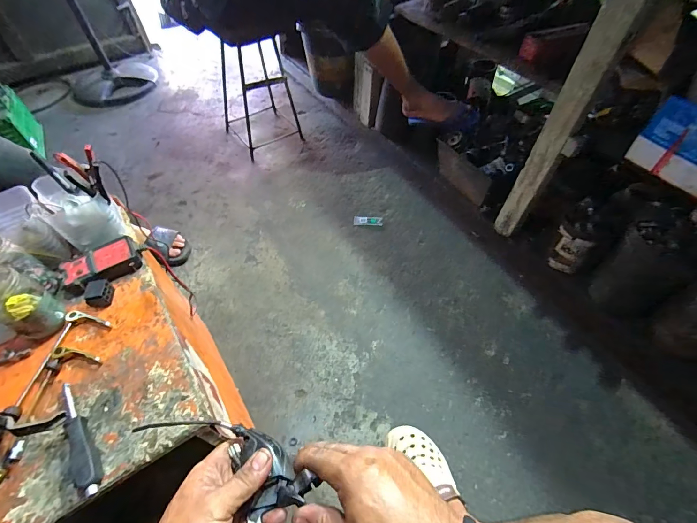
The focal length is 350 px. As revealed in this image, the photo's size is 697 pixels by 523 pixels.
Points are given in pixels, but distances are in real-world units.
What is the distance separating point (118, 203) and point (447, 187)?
1011 mm

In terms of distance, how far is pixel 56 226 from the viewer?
0.542 m

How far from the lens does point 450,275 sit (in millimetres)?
1143

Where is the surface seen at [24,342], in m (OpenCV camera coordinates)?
(-0.456, 0.114, 0.493)

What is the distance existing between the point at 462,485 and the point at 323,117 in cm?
155.0

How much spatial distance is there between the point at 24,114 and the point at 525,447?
86.20 inches

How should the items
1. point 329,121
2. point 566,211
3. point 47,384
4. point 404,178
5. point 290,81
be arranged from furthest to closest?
1. point 290,81
2. point 329,121
3. point 404,178
4. point 566,211
5. point 47,384

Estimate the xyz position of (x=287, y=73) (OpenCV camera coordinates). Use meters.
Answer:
(-0.322, -0.989, 1.843)

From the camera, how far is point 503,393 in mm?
914

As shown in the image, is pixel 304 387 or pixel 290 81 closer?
pixel 304 387

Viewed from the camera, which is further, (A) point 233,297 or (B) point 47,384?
(A) point 233,297

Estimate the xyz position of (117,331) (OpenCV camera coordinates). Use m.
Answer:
(-0.334, 0.100, 0.505)

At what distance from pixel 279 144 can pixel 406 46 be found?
0.761 meters

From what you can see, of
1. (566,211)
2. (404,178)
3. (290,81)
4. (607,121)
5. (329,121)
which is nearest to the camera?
(607,121)

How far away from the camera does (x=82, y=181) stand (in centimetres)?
51.9

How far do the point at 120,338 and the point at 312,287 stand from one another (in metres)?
0.638

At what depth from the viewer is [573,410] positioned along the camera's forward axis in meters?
0.901

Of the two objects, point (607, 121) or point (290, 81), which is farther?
point (290, 81)

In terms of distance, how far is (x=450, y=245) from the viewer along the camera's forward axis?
47.83 inches

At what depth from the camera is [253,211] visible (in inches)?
51.40

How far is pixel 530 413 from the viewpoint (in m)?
0.892

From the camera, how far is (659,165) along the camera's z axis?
73.5cm

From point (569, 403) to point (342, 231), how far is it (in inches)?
32.59
